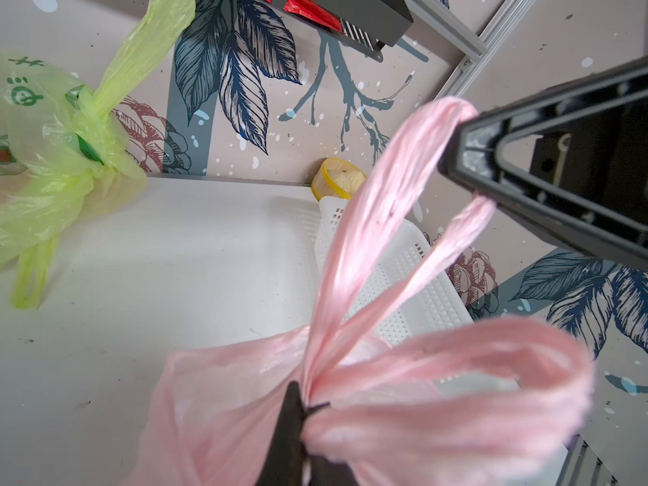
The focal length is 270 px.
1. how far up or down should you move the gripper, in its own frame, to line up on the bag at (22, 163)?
36 mm up
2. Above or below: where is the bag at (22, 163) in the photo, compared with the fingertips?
Above
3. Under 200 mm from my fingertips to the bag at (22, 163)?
No
